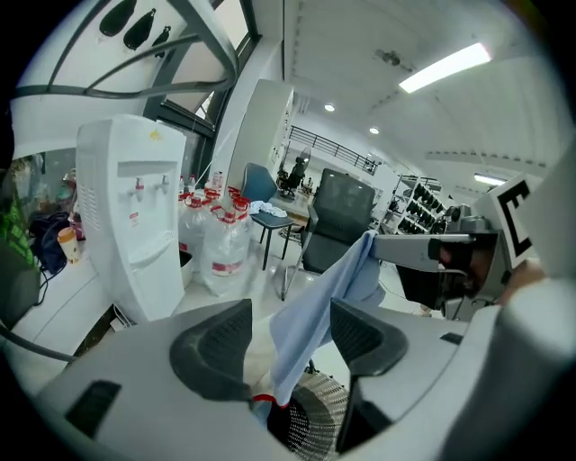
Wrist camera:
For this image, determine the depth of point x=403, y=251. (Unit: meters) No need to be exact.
0.1 meters.

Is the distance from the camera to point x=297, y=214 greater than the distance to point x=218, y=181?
Yes.

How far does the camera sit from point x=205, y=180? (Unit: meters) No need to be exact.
1.4 meters.

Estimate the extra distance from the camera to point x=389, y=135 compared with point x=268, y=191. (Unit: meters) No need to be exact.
3.5 meters.

